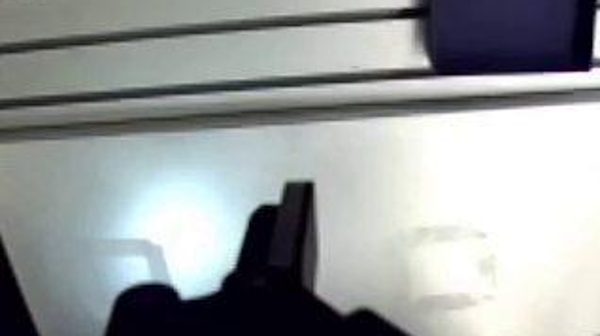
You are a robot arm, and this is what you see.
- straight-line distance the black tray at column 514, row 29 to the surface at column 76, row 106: 36.5 centimetres
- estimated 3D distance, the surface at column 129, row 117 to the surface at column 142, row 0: 10.3 centimetres
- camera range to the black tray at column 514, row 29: 53.2 centimetres
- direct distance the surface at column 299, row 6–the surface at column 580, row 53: 22.2 centimetres
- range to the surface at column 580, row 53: 52.9 centimetres
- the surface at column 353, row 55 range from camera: 55.7 centimetres
